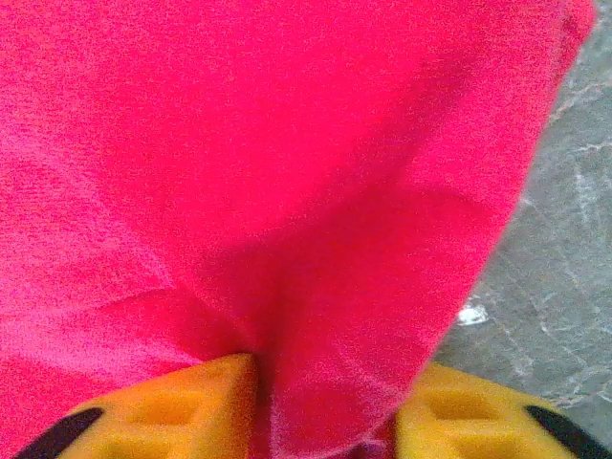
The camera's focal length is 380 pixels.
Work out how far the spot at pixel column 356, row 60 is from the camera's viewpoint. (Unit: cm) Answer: Around 7.8cm.
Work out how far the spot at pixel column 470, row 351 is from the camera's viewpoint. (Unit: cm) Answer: Around 9.1cm.
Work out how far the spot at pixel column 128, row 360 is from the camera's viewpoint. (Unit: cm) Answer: Around 9.4cm.
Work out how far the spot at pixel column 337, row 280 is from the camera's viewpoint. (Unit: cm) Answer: Around 8.5cm.
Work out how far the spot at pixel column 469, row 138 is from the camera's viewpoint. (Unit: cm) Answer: Around 7.8cm.
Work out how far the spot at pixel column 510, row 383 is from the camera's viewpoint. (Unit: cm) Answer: Around 9.3cm.
